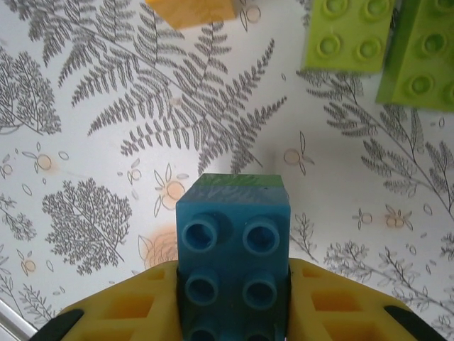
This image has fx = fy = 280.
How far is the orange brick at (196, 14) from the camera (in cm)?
12.9
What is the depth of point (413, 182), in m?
0.141
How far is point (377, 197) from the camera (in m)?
0.145
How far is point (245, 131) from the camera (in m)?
0.146
